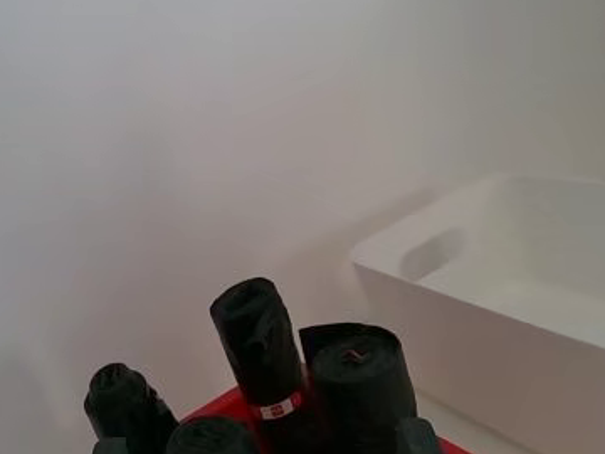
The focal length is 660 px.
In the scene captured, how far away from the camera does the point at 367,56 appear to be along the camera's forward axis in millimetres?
615

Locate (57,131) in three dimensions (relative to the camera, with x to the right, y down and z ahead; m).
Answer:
(-0.180, -0.070, 0.472)

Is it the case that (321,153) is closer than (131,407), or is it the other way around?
(131,407)

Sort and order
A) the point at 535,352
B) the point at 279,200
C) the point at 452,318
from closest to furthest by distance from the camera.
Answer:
the point at 535,352 → the point at 452,318 → the point at 279,200

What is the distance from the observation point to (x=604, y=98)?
808 millimetres

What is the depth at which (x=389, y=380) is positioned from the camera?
1.013 ft

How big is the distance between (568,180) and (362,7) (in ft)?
0.76

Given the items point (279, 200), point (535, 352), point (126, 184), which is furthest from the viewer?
point (279, 200)

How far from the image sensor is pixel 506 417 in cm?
45.8

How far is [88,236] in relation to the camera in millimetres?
497

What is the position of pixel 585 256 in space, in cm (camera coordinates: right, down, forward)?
(23.9, 2.5, 58.7)

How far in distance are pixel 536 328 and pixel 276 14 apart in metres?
0.33

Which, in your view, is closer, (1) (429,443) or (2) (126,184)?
(1) (429,443)

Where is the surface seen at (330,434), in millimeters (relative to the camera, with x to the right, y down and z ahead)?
(13, 101, 323)

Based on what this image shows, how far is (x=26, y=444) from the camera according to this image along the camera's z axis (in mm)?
494

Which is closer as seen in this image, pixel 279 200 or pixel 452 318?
pixel 452 318

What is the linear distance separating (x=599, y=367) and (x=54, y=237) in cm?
36.8

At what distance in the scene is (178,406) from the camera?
0.57m

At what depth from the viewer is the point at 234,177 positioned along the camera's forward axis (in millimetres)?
560

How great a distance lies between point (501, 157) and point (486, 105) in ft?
0.20

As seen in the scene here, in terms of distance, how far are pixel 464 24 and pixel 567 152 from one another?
0.713ft

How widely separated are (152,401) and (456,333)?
0.699 ft

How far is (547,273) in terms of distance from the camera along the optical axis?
62.6 centimetres
